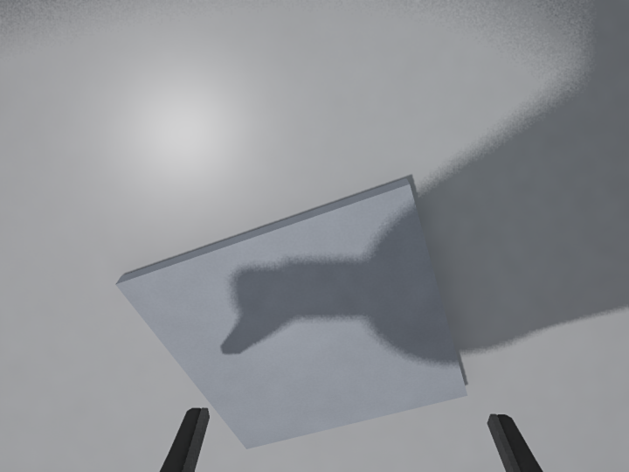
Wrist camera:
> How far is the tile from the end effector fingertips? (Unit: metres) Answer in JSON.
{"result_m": 0.035}
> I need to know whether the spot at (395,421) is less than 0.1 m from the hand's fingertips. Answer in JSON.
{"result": true}
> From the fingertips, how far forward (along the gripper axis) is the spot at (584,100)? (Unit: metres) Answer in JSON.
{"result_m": 0.030}
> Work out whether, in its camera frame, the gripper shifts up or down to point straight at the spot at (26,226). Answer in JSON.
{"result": "up"}
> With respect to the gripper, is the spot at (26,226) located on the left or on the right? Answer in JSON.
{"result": "left"}
